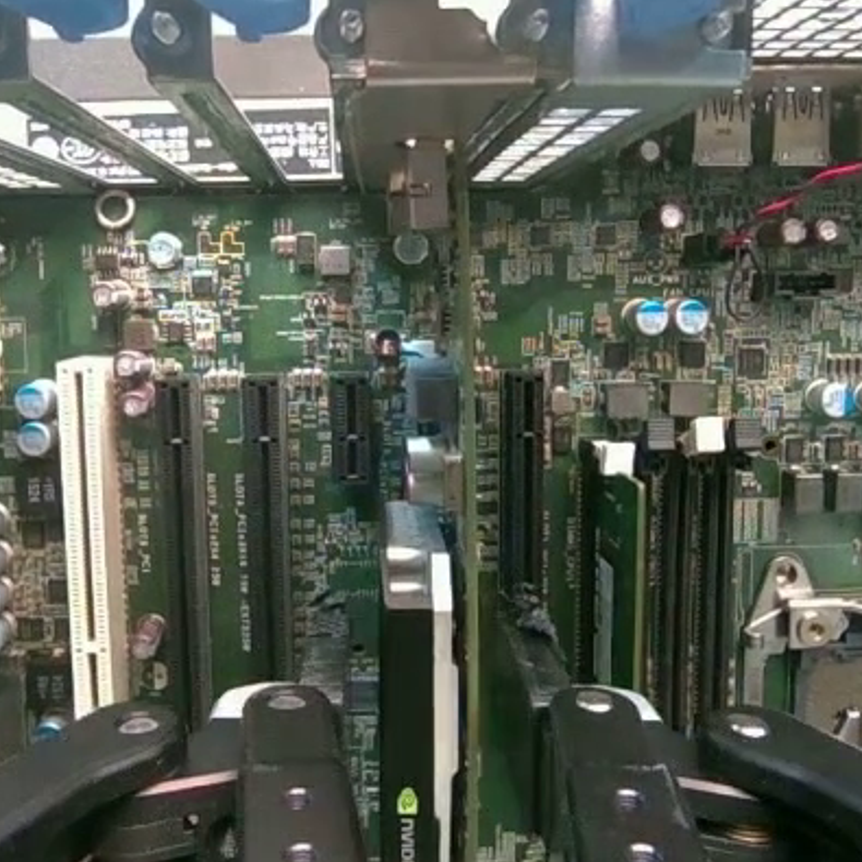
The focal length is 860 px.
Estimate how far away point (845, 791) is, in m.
0.09
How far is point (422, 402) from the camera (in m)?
0.15
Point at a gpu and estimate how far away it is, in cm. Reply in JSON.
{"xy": [415, 697], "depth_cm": 13.8}
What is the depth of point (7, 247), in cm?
20.2
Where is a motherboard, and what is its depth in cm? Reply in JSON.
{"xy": [276, 304], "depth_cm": 20.6}
